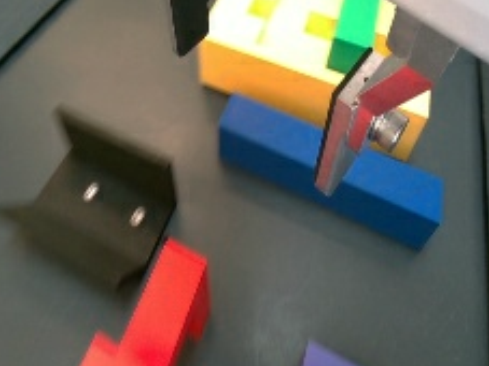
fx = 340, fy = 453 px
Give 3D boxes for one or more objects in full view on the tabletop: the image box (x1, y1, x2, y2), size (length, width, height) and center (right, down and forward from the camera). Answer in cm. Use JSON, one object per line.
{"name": "blue rectangular block", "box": [220, 95, 444, 250], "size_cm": [19.7, 3.9, 3.7], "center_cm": [7.3, -1.2, 31.7]}

